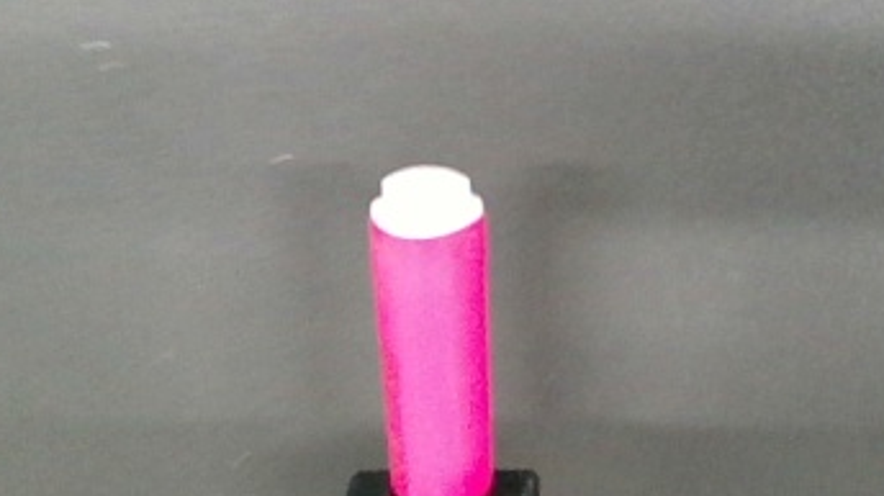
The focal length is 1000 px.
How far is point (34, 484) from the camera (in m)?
0.20
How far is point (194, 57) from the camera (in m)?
0.17
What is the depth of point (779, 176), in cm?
17.3
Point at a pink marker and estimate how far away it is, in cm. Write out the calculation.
Location: (430, 237)
Edges: (395, 486), (493, 484)
Size in pixels = √((493 - 395)² + (486 - 484)²) = 98 px
Real size ≈ 1.4 cm
Distance = focal length × real size / size in pixels = 1000 × 1.4 / 98 = 14.3 cm
